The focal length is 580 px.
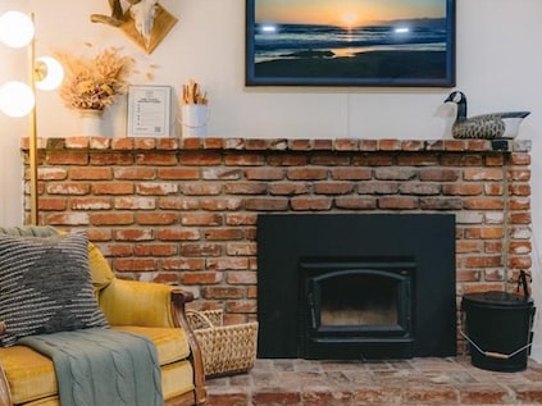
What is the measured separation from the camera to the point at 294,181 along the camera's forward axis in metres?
3.19

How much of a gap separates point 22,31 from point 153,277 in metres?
1.37

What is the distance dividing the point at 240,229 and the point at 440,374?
1.29 meters

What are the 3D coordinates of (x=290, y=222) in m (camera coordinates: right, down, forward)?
(0.11, 0.11, 3.15)

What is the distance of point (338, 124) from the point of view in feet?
11.0

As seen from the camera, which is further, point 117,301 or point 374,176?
point 374,176

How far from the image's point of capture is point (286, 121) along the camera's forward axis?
3.34 m

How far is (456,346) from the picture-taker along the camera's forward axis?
10.3 feet

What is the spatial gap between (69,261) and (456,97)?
7.39 feet

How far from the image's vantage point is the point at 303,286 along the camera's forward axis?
312 cm

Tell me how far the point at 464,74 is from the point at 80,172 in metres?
2.25

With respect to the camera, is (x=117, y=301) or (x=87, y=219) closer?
(x=117, y=301)

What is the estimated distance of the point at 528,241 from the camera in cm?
316

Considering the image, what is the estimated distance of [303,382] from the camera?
2.73m

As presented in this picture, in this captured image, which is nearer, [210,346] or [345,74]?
[210,346]

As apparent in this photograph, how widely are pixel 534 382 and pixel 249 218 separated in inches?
65.6

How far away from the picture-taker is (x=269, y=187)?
3.19 m

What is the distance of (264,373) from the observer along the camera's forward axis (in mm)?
2878

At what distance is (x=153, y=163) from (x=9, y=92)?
0.80 metres

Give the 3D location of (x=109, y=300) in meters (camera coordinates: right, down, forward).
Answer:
(-0.68, 0.41, 2.44)

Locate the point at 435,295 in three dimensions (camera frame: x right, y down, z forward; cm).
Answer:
(91, 51, 315)
